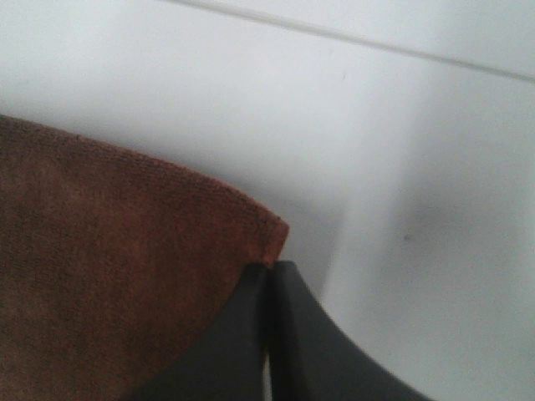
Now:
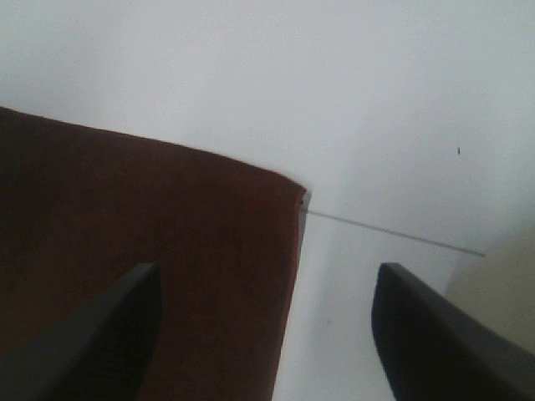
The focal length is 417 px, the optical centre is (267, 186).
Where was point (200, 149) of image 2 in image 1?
out of view
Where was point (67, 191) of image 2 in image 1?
out of view
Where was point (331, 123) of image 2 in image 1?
out of view
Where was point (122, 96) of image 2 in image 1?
out of view
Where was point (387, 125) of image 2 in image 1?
out of view
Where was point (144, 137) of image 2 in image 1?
out of view
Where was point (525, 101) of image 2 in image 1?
out of view
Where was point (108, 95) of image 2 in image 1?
out of view
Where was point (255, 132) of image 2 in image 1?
out of view
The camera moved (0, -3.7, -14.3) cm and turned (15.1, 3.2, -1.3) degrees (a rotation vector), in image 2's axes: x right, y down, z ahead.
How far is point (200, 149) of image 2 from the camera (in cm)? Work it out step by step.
Match in image 1: out of view, so can't triangulate
Depth by eye ≈ 36.9 cm
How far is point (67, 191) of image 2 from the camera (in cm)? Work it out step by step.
Match in image 1: out of view, so can't triangulate
Depth by eye ≈ 34.6 cm
